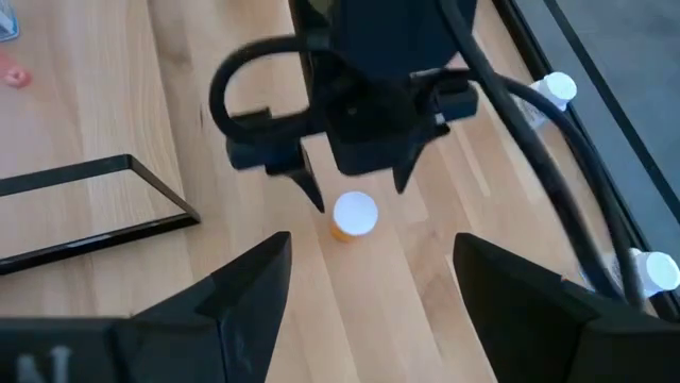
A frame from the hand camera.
Viewing this photo on a small screen that starts at the top and scrolls down, which of the white bottle at (556,86) or the white cap at (355,211) comes into view first? The white bottle
Cutting a strip off one side of this photo to lose the white cap at (355,211) but keep the white bottle at (556,86), which side should I cut, left or right? Left
Viewed from the camera, which direction does the white bottle at (556,86) move if it trades places with the white cap at (355,211): right or left? Left
If a printer prints this photo starting from its bottom edge, which of the white cap at (355,211) or the white bottle at (556,86) gets printed first? The white cap
